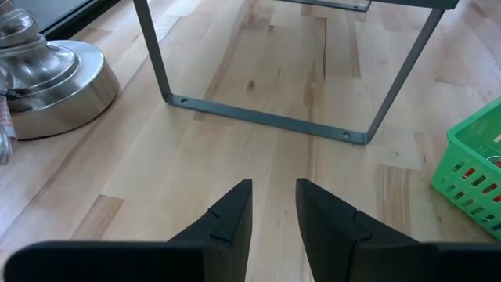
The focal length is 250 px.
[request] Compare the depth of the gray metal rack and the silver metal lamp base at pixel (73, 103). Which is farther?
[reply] The silver metal lamp base.
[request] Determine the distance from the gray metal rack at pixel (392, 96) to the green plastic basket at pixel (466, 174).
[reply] 7.7 cm.
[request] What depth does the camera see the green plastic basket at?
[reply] 18.2 cm.
